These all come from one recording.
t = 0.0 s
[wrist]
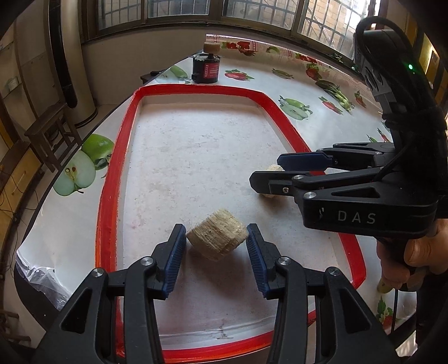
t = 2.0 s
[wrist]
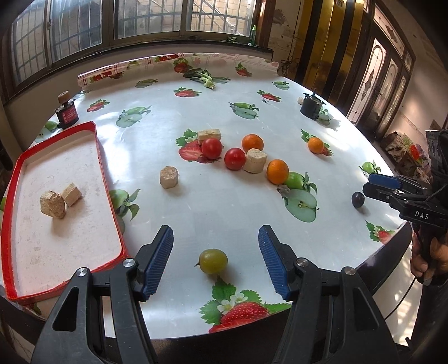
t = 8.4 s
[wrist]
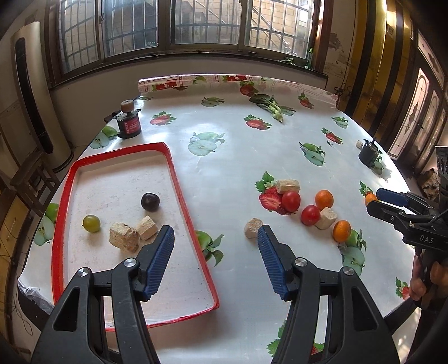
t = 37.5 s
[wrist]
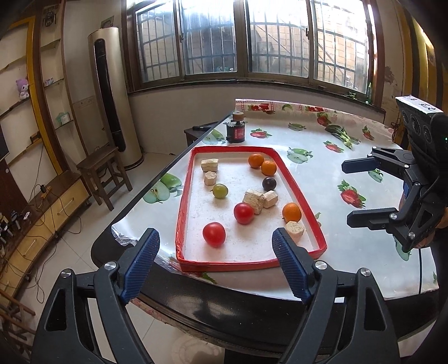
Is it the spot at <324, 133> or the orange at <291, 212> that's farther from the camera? The spot at <324, 133>
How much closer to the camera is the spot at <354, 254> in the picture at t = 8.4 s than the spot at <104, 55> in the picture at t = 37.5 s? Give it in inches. 35.5 inches
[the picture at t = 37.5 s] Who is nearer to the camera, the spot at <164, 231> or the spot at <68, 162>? The spot at <164, 231>
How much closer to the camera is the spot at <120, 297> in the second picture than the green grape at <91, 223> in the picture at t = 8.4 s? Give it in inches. 5.7 inches
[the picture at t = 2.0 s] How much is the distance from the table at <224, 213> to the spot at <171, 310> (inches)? 5.0 inches
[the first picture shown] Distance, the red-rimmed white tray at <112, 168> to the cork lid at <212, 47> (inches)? 11.9 inches
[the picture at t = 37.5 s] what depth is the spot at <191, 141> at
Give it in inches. 55.7 inches
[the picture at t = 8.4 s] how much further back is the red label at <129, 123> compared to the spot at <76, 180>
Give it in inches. 3.8 inches
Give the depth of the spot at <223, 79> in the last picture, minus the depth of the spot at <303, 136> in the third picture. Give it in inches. 38.9 inches
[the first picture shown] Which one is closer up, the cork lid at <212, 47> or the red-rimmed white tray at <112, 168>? The red-rimmed white tray
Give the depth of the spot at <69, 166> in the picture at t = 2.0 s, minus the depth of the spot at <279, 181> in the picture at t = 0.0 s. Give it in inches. 3.7 inches
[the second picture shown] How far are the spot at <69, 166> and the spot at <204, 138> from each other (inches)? 9.6 inches
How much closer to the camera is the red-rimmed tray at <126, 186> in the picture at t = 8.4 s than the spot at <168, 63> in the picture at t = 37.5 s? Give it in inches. 52.7 inches
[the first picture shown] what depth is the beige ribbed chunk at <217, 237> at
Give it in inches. 3.9 inches
